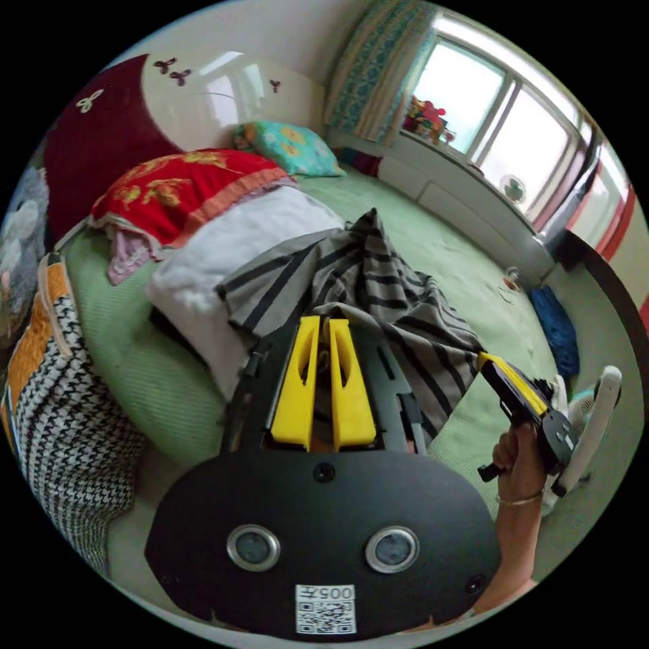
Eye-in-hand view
Input: Estimate depth: pixel (201,274).
1) 0.710m
2) 0.187m
3) 0.364m
Output: 2
Input: Tell me the distance between the camera and pixel (435,190).
1) 1.644m
2) 1.005m
Output: 2
Input: How far away from the viewer does pixel (430,196) sit?
1) 2.803m
2) 1.712m
3) 1.046m
4) 0.639m
Output: 3
Input: nearer the camera? pixel (493,342) or pixel (469,399)
1) pixel (469,399)
2) pixel (493,342)
Output: 1
Input: please estimate depth for pixel (489,403)
1) 0.291m
2) 0.181m
Output: 1
Input: distance from camera to pixel (189,227)?
1) 0.295m
2) 0.039m
3) 0.076m
4) 0.150m
Output: 1
Input: how far pixel (435,190) from pixel (201,274)
1) 2.363m
2) 1.529m
Output: 2
